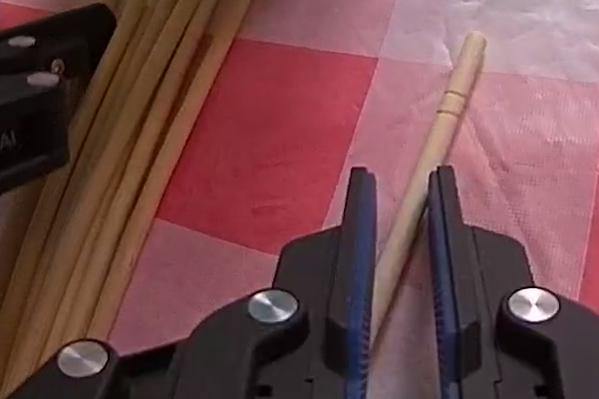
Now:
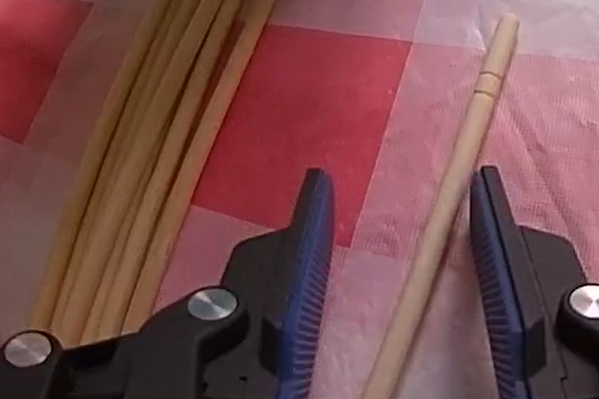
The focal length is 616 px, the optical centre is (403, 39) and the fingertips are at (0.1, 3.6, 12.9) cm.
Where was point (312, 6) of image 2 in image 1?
[281, 21]
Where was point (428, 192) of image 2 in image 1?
[389, 206]
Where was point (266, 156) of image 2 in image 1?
[230, 169]
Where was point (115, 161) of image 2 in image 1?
[83, 171]
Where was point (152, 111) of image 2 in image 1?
[121, 123]
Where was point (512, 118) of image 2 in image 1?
[476, 135]
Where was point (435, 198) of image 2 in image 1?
[396, 213]
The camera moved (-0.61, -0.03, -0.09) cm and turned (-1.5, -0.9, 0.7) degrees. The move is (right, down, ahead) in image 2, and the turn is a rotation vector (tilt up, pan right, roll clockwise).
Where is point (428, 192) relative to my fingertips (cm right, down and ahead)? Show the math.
In image 1: (389, 206)
Lens distortion: small
With the camera's turn undone = (389, 206) rotated by (1.5, 0.9, -0.7) degrees = (401, 189)
Disparity in x = 401 - 428 = -27 px
Pixels from centre = 401 - 403 = -2 px
Depth = (focal length * move right - pixels from centre * move ahead) / disparity = (616 * (-0.61) - (-2) * (-0.09)) / (-27) = (-375.76 - 0.18) / (-27) = -375.94 / (-27) = 13.9 cm
Right of the camera = (x - centre x) * depth / focal length = (428 - 403) * 13.9 / 616 = 0.6 cm
Down from the camera = (y - centre y) * depth / focal length = (192 - 39) * 13.9 / 616 = 3.5 cm
From the fingertips = (right, down, depth) - fingertips = (0.6, 3.5, 13.9) - (0.1, 3.6, 12.9) = (0.5, -0.1, 1.0) cm
Between the fingers? maybe
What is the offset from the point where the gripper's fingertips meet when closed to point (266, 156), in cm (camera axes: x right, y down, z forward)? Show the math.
In image 1: (230, 169)
Lens distortion: too large to triangulate
Depth by eye ≈ 14.9 cm
Right of the camera = (x - centre x) * depth / focal length = (266 - 403) * 14.9 / 616 = -3.3 cm
Down from the camera = (y - centre y) * depth / focal length = (156 - 39) * 14.9 / 616 = 2.8 cm
From the fingertips = (right, down, depth) - fingertips = (-3.3, 2.8, 14.9) - (0.1, 3.6, 12.9) = (-3.4, -0.8, 2.0) cm
Between the fingers? no
